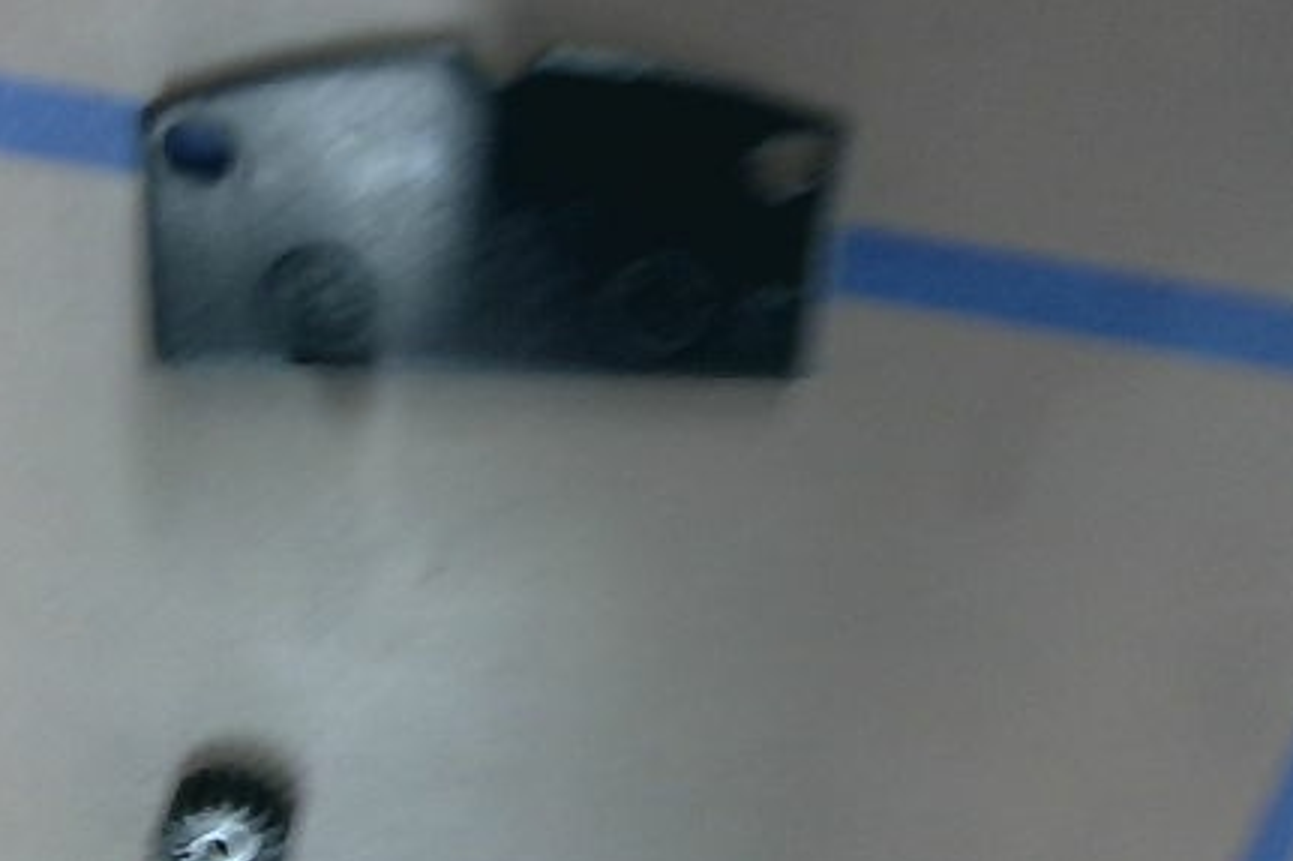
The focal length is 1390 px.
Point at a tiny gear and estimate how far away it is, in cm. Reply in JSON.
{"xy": [229, 826], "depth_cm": 21.5}
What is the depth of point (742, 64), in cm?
18.2
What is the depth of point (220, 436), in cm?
20.0
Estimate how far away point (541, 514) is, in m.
0.206
